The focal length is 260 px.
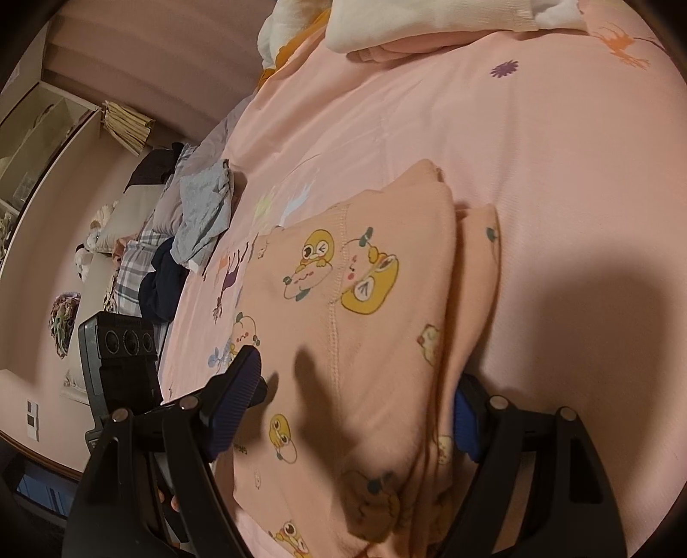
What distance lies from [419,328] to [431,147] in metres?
0.122

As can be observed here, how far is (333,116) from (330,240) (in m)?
0.239

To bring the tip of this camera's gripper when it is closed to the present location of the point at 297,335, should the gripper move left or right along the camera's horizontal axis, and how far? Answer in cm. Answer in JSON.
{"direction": "left", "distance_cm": 2.7}

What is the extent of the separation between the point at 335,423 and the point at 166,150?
5.344 ft

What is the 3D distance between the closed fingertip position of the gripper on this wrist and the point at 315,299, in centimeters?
3.3

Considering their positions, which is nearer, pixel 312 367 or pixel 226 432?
pixel 226 432

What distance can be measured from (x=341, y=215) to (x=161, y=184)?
1333 mm

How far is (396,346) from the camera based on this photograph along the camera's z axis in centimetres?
9.5

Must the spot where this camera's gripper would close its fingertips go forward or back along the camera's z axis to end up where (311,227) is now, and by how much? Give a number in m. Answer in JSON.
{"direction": "forward", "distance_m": 0.044}

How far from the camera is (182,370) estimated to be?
0.415 metres

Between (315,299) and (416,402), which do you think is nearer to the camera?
(416,402)

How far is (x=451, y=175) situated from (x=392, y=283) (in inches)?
2.91

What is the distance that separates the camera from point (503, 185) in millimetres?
104

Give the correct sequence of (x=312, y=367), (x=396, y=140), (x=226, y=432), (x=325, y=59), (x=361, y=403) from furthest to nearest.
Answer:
1. (x=325, y=59)
2. (x=396, y=140)
3. (x=312, y=367)
4. (x=361, y=403)
5. (x=226, y=432)

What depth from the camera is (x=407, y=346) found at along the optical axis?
9.2 centimetres

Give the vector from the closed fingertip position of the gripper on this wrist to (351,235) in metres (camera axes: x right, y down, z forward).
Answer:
(0.002, -0.061, 0.013)

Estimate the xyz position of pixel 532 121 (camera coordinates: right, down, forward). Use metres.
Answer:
(0.100, -0.086, 0.096)

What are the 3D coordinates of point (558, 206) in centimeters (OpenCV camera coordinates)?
(8.9, -3.1, 8.1)

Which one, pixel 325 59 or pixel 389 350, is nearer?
pixel 389 350

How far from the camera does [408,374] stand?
0.288 feet

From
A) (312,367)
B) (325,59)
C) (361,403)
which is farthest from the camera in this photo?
(325,59)

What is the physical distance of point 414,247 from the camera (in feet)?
0.357

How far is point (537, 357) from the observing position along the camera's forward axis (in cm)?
7.3

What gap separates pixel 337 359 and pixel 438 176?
11.3 centimetres

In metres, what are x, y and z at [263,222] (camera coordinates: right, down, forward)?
(-0.106, -0.076, 0.324)

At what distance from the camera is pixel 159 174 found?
1.010m

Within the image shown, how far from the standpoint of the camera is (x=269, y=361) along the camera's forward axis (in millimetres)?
150
